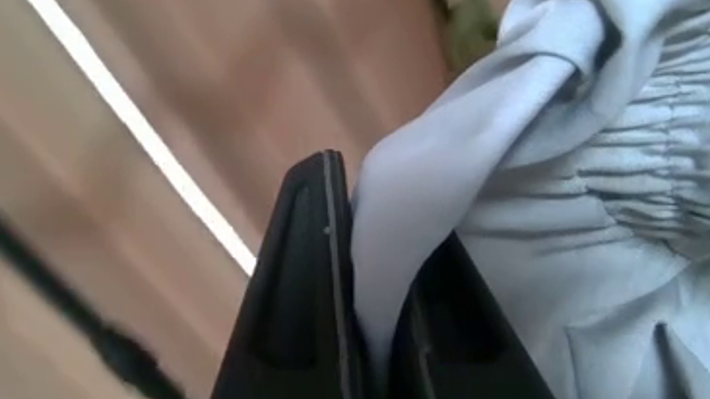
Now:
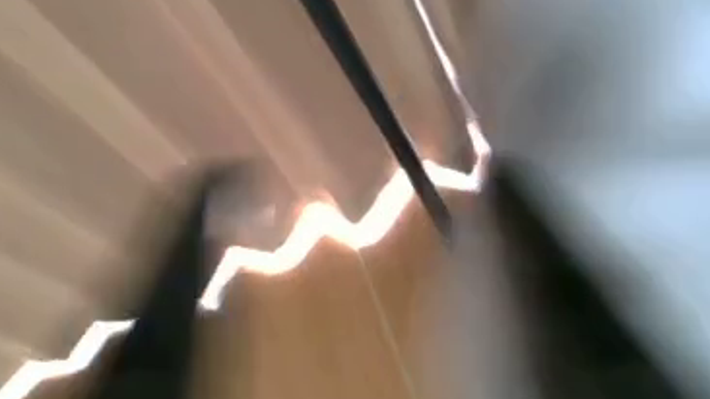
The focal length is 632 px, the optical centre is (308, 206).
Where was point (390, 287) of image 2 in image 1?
out of view
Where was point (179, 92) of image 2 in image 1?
out of view
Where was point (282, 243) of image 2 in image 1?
out of view
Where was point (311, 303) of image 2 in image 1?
out of view
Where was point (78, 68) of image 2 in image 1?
out of view
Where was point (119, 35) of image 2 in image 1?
out of view
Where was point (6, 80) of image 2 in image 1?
out of view
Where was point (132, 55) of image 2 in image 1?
out of view
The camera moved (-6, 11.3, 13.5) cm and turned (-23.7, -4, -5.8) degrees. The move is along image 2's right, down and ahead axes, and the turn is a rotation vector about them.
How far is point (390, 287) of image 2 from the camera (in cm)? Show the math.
Match in image 1: out of view, so can't triangulate
Depth by eye ≈ 104.0 cm
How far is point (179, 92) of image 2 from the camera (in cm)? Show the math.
Match in image 1: out of view, so can't triangulate
Depth by eye ≈ 78.8 cm
